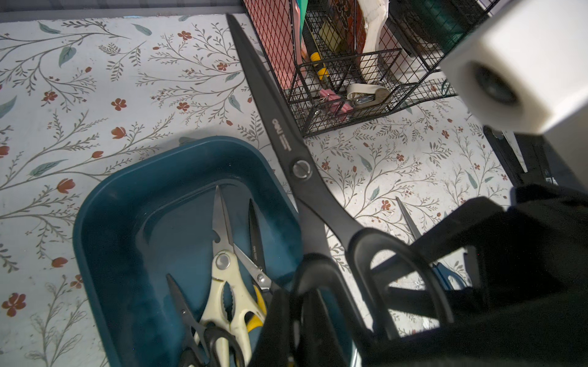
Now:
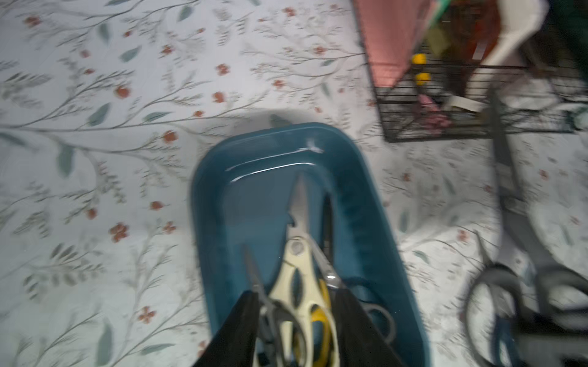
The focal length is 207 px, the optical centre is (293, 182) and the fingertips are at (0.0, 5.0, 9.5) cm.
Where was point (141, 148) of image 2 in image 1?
[31, 205]
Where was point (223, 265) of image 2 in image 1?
[143, 304]
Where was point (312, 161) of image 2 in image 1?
[229, 175]
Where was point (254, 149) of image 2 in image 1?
[155, 178]
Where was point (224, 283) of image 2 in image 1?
[146, 322]
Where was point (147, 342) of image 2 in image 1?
out of view
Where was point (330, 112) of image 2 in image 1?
[242, 122]
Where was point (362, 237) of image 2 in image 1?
[286, 233]
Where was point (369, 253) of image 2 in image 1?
[294, 246]
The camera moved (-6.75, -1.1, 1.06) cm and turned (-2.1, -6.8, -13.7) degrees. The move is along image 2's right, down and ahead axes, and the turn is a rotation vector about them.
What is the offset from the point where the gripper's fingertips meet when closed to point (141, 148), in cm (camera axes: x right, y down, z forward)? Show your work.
Match in image 1: (31, 205)
Lens distortion: small
With the camera's turn undone = (31, 205) rotated by (2.1, 6.8, 13.7) degrees = (89, 143)
Disparity in x = 89 - 141 = -52 px
Pixels from centre = 89 - 293 = -204 px
Depth = (focal length * move right - pixels from centre * move ahead) / disparity = (207 * (-6.75) - (-204) * 1.06) / (-52) = (-1397.25 - (-216.24)) / (-52) = -1181.01 / (-52) = 22.7 cm
Right of the camera: about -16.8 cm
Down from the camera: about -3.5 cm
From the fingertips = (right, down, depth) - fingertips = (-16.8, -3.5, 22.7) - (0.0, 5.0, 9.5) = (-16.8, -8.5, 13.2) cm
Between the fingers? no
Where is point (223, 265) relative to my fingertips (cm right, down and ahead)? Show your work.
Match in image 1: (143, 304)
Lens distortion: small
With the camera's turn undone = (143, 304) rotated by (2.1, 6.8, 13.7) degrees = (159, 253)
Disparity in x = 159 - 223 = -64 px
Pixels from centre = 159 - 293 = -134 px
Depth = (focal length * move right - pixels from centre * move ahead) / disparity = (207 * (-6.75) - (-134) * 1.06) / (-64) = (-1397.25 - (-142.04)) / (-64) = -1255.21 / (-64) = 19.6 cm
Right of the camera: about -6.7 cm
Down from the camera: about 7.4 cm
From the fingertips = (right, down, depth) - fingertips = (-6.7, 7.4, 19.6) - (0.0, 5.0, 9.5) = (-6.7, 2.4, 10.1) cm
Between the fingers? no
